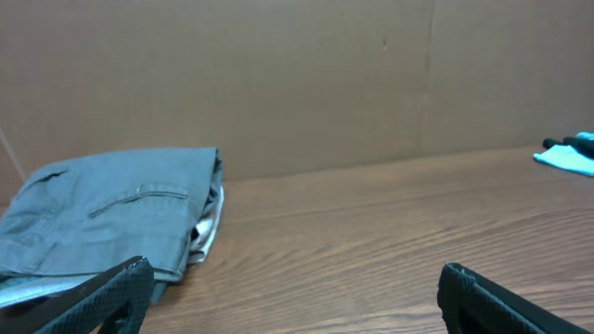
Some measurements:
line length the plain brown wall @ 277,75 to the surface at 463,49 = 388 mm
line length the surface at 445,38 to the surface at 61,34 = 684 mm
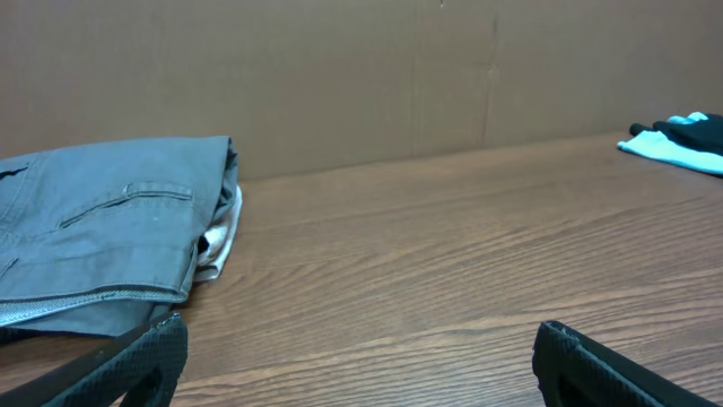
line length the surface at 517,95 to the cardboard wall @ 338,78 = 331 mm
line length the surface at 225,230 to the surface at 235,46 = 266 mm
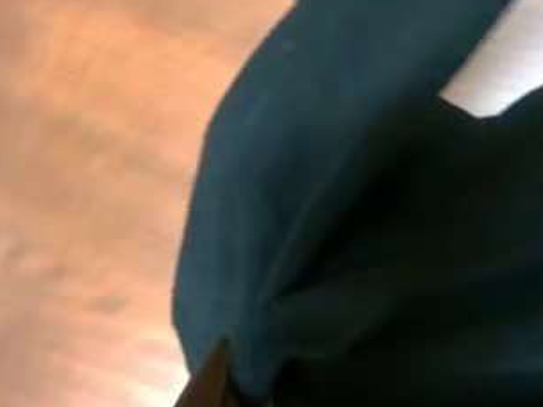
line length the dark cloth @ 540,197 to the surface at 54,318 = 293 mm
line length the surface at 354,168 to the surface at 304,107 = 41 mm
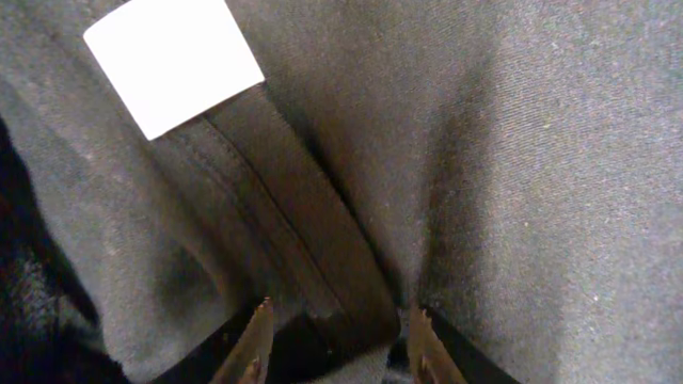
line length the surface at 439,198 to the surface at 377,320 = 40 mm
line length the shirt @ 512,160 to the surface at 493,38 = 32 mm
